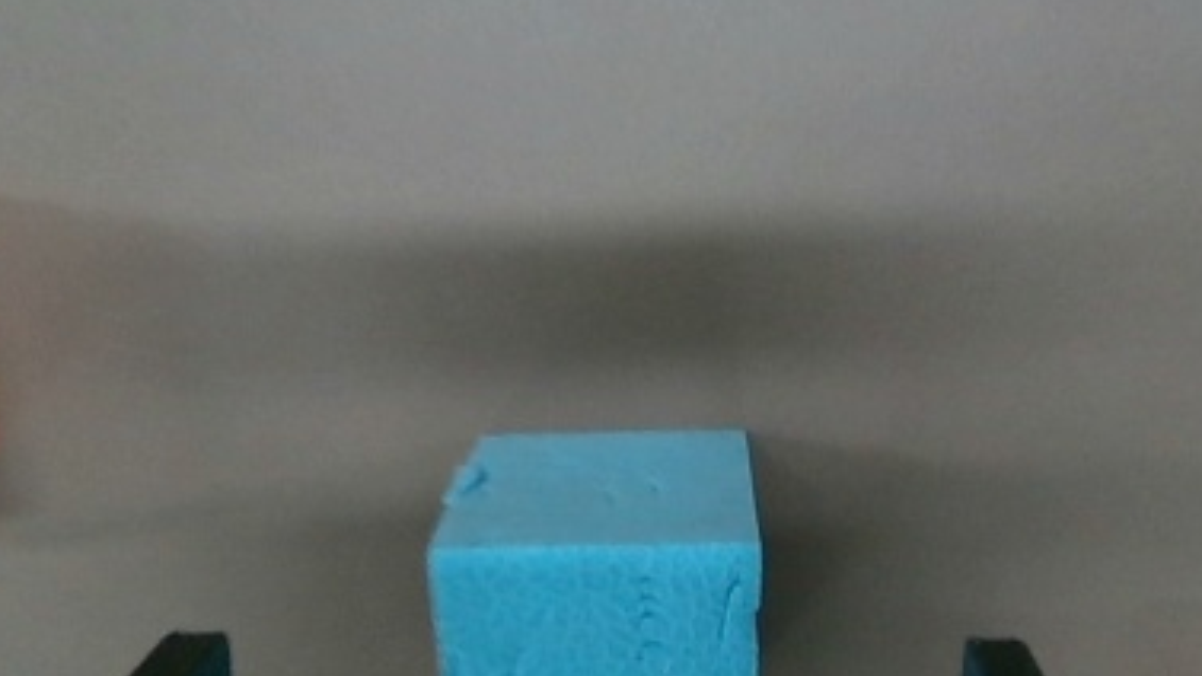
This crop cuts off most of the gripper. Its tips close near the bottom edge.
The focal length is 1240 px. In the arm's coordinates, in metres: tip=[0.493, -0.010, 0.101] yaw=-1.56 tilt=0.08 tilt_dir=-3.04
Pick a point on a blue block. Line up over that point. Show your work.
Blue block: at (594, 559)
Spot straight below the gripper: (628, 395)
Error right in the picture ≈ -0.004 m
Error up in the picture ≈ -0.009 m
Picture right, in the arm's axes = (cos(yaw), sin(yaw)) = (cos(-1.56), sin(-1.56)) = (0.011, -1.000)
Picture up, in the arm's axes = (-sin(yaw), cos(yaw)) = (1.000, 0.011)
Move = error right × picture right + error up × picture up = -0.004 × (0.011, -1.000) + (-0.009) × (1.000, 0.011) = (-0.009, 0.004) m
Goal = tip + move = (0.493, -0.010) + (-0.009, 0.004) = (0.484, -0.006) m
Length of the move = √((-0.009)² + 0.004²) = 0.010 m
Lined up already (within 0.02 m)? 0.010 < 0.02, so yes
